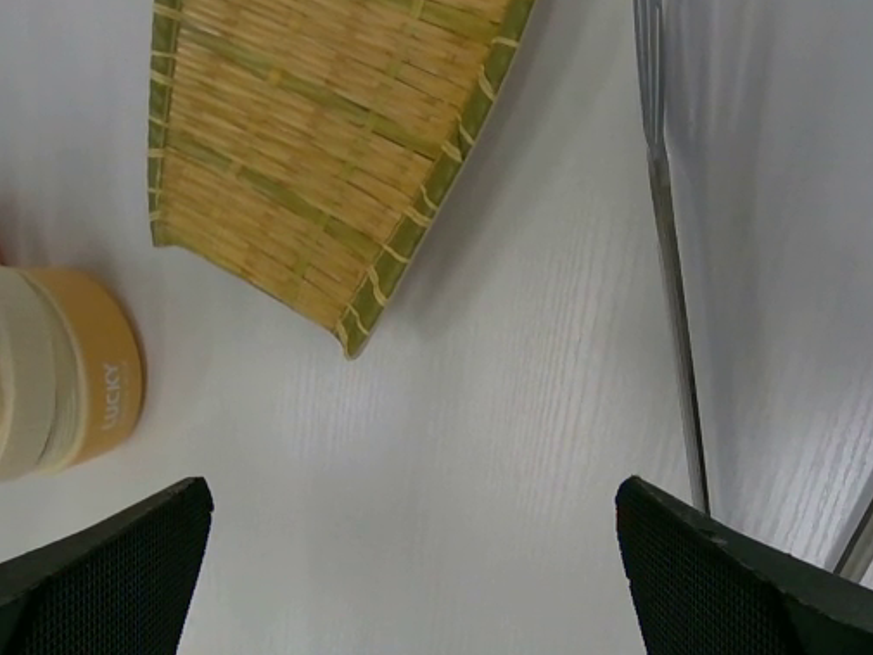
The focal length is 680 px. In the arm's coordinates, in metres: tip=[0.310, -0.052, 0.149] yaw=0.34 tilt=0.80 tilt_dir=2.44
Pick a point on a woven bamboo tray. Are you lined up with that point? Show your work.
Woven bamboo tray: at (318, 109)
Going straight down, the gripper lands at: (573, 390)
Error right in the picture ≈ -0.110 m
Error up in the picture ≈ 0.112 m
Picture right, in the arm's axes = (cos(yaw), sin(yaw)) = (cos(0.34), sin(0.34)) = (0.943, 0.333)
Picture up, in the arm's axes = (-sin(yaw), cos(yaw)) = (-0.333, 0.943)
Move = error right × picture right + error up × picture up = -0.110 × (0.943, 0.333) + 0.112 × (-0.333, 0.943) = (-0.141, 0.069) m
New position = tip + move = (0.310, -0.052) + (-0.141, 0.069) = (0.169, 0.017) m
Length of the move = √((-0.141)² + 0.069²) = 0.157 m
Lined up (within 0.02 m)? 0.157 ≥ 0.02, so no
